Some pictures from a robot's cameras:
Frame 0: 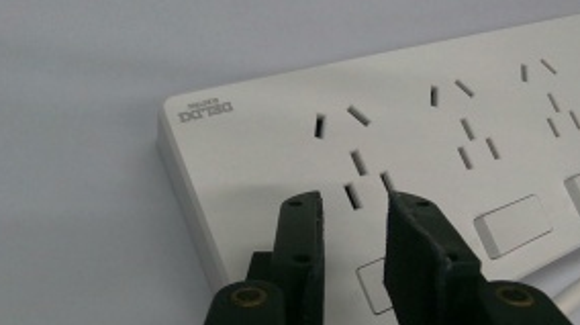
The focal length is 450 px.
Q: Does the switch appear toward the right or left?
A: right
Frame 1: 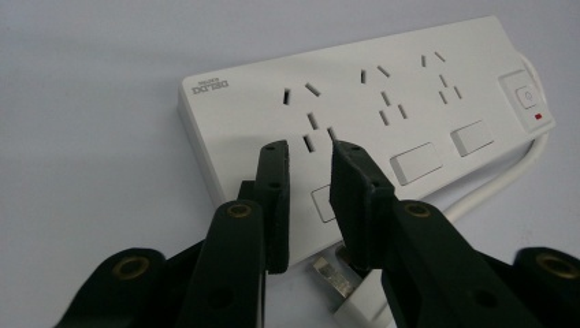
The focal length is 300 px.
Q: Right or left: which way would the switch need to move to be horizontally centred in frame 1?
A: left
